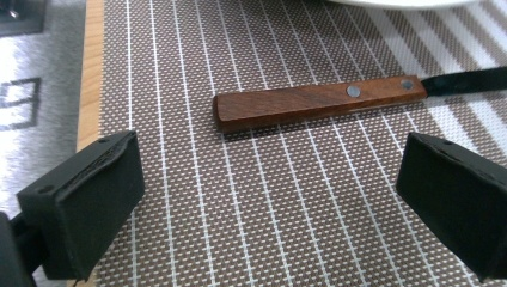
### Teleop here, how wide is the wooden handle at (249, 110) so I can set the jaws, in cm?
1.5

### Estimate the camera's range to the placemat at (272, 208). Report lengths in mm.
100

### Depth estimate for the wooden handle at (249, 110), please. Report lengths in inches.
4.3

